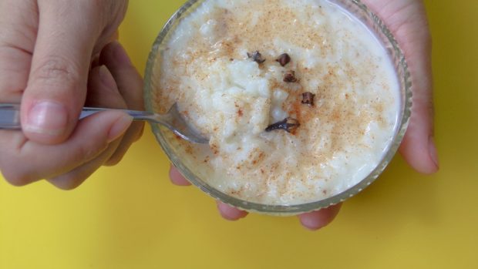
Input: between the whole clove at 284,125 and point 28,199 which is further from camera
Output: Point 28,199
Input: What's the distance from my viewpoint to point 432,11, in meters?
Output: 0.378 m
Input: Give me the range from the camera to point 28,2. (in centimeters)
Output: 31.2 cm
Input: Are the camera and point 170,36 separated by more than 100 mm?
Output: Yes
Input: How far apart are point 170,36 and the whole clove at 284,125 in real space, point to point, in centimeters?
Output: 6.9 cm
